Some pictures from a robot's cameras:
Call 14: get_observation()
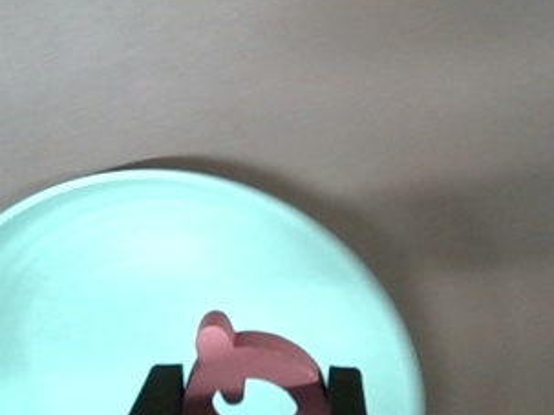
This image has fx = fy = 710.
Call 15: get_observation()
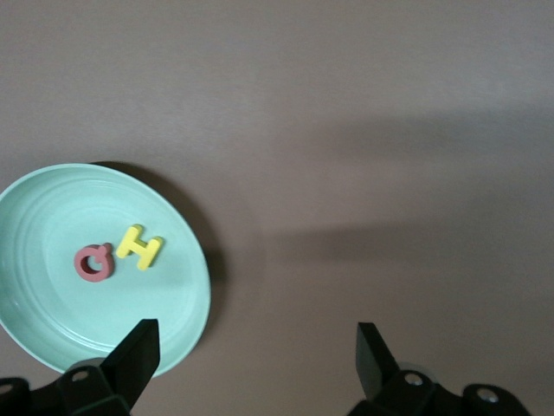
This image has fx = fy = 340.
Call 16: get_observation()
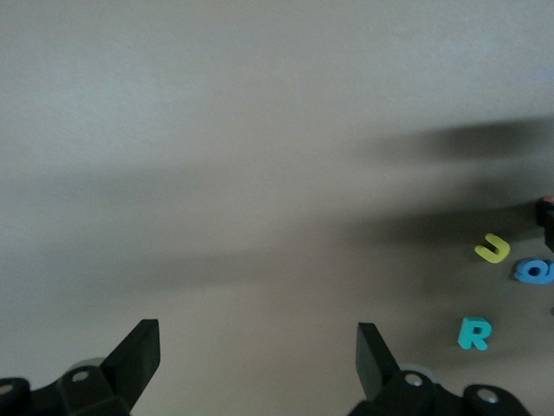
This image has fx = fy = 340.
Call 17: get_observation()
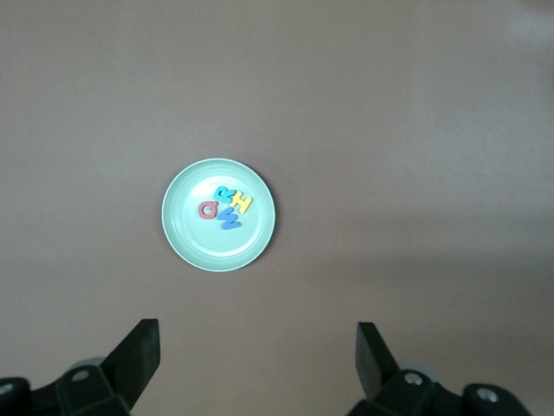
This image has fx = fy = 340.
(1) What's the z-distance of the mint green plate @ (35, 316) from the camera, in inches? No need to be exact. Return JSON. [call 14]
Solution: {"result_in": 12}
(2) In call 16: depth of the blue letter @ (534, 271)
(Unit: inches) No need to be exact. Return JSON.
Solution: {"result_in": 13}
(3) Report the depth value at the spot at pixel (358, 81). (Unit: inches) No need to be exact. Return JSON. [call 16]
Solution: {"result_in": 11}
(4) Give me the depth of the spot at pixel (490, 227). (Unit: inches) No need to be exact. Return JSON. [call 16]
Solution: {"result_in": 12}
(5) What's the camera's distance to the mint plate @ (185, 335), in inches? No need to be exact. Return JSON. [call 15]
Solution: {"result_in": 12}
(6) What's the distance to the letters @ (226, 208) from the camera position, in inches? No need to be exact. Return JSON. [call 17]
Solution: {"result_in": 24}
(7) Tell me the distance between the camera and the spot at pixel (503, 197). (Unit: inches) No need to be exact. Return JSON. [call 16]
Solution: {"result_in": 12}
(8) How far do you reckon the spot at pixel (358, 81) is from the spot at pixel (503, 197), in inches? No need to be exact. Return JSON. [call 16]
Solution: {"result_in": 7}
